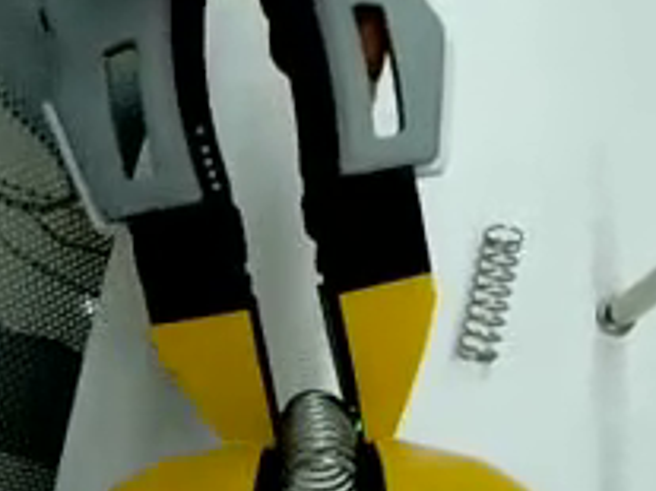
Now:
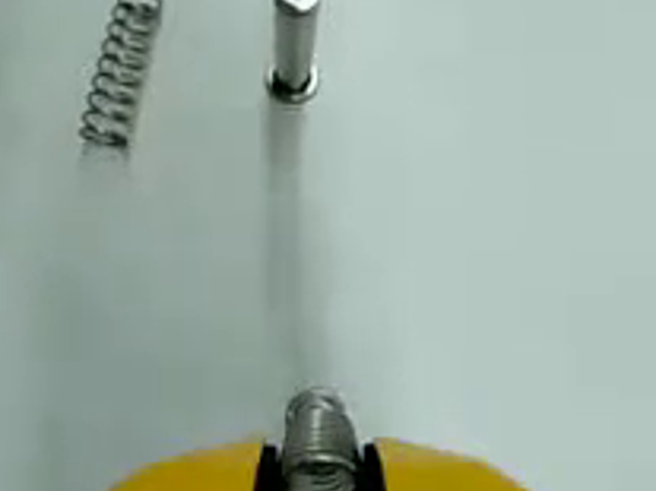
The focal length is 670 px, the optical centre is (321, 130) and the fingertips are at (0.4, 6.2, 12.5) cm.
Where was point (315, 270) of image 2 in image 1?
[631, 477]
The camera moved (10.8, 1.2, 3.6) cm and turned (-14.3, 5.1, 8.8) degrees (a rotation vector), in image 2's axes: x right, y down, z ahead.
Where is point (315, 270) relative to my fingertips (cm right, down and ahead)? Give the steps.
Match in image 1: (631, 477)
Lens distortion: too large to triangulate
Depth ≈ 19.6 cm
Right of the camera = (x - centre x) × depth / focal length = (315 - 321) × 19.6 / 670 = -0.2 cm
Down from the camera = (y - centre y) × depth / focal length = (270 - 130) × 19.6 / 670 = 4.1 cm
From the fingertips = (right, down, depth) - fingertips = (-0.2, 4.1, 19.6) - (0.4, 6.2, 12.5) = (-0.6, -2.1, 7.1) cm
Would closing now pinch that exact spot? no
